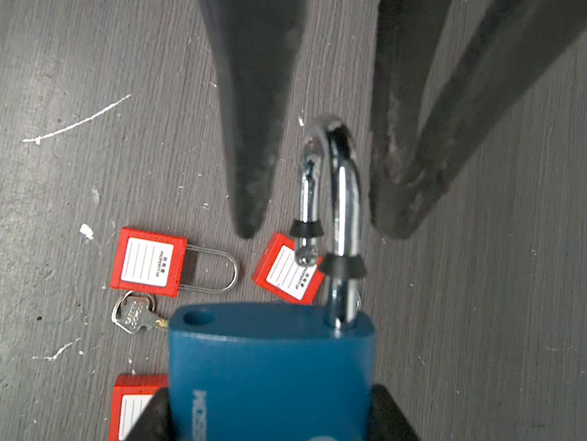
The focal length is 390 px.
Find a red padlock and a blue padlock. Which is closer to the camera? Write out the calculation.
Red padlock: at (280, 276), depth ≈ 28.5 cm
Blue padlock: at (272, 369), depth ≈ 7.7 cm
Comparison: 7.7 < 28.5
Closer to the camera: blue padlock
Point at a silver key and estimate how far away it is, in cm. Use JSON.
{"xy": [132, 315], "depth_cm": 28.0}
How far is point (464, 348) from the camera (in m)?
0.34
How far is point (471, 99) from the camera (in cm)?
6.8
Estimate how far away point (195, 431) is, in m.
0.08
